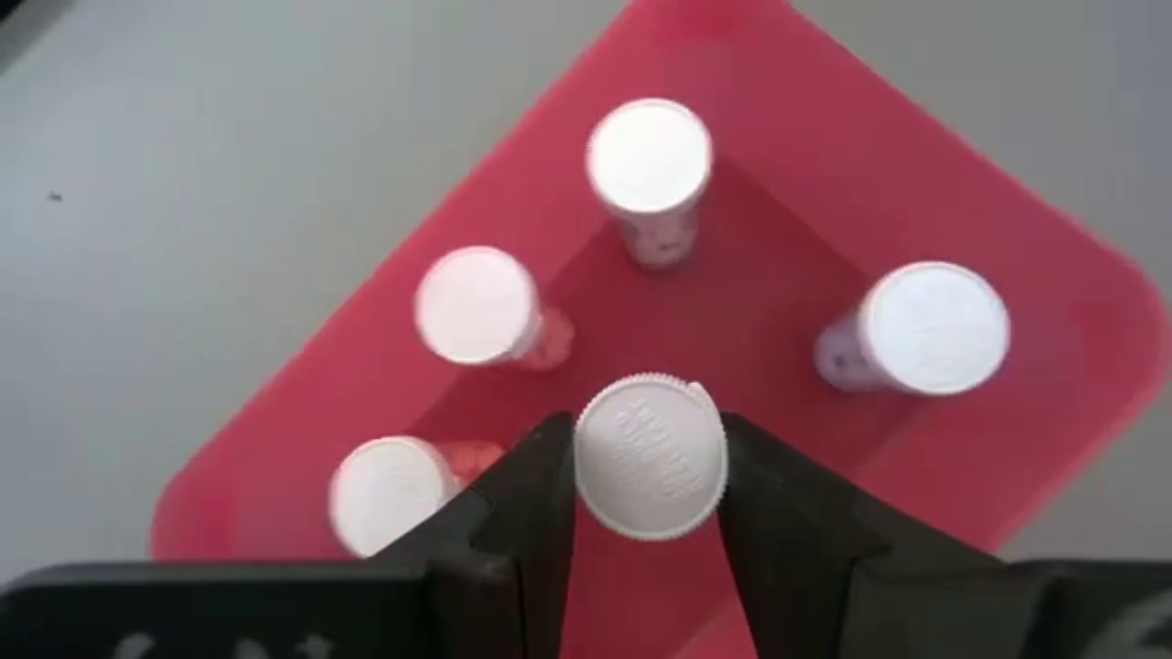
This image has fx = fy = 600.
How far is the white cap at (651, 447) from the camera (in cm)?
9.8
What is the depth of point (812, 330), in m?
0.179
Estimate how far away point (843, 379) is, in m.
0.165
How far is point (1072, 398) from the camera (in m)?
0.115
